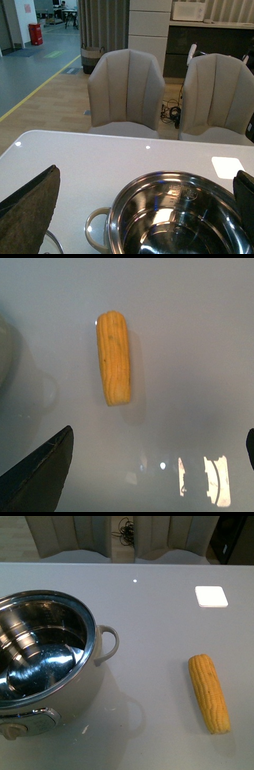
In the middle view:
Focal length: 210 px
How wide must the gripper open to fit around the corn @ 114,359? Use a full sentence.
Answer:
The corn @ 114,359 is approximately 4.7 centimeters in width.
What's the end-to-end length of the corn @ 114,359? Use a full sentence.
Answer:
At full length, the corn @ 114,359 measures close to 14.7 centimeters.
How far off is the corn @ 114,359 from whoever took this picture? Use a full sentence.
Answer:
The z-distance from the camera to the corn @ 114,359 is 31.3 centimeters.
